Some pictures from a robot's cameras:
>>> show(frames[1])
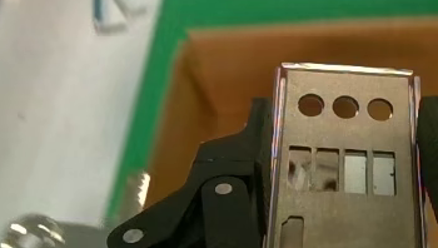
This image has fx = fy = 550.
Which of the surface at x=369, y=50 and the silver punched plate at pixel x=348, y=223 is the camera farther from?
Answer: The surface at x=369, y=50
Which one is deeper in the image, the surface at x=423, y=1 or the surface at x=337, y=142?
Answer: The surface at x=423, y=1
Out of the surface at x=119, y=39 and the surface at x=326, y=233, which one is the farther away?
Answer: The surface at x=119, y=39
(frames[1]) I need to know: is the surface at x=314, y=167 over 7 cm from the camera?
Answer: Yep
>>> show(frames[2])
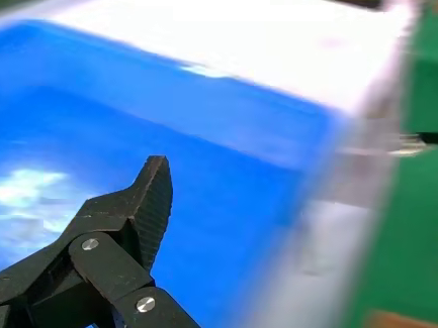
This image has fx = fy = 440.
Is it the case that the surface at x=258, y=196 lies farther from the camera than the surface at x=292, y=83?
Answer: Nope
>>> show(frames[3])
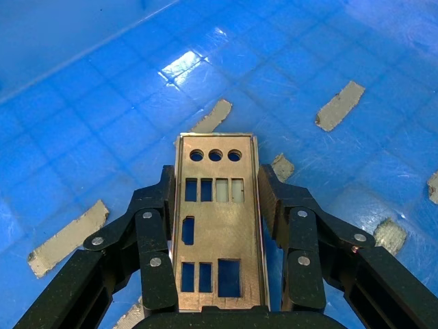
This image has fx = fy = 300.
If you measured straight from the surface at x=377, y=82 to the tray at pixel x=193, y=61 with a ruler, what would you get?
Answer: 12.9 cm
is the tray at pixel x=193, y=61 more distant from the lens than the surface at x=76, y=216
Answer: Yep
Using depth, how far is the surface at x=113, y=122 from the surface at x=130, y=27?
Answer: 8.9 cm
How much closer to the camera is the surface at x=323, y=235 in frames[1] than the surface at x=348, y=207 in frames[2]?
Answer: 74.7 cm
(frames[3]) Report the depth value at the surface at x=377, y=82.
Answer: 21.3 cm
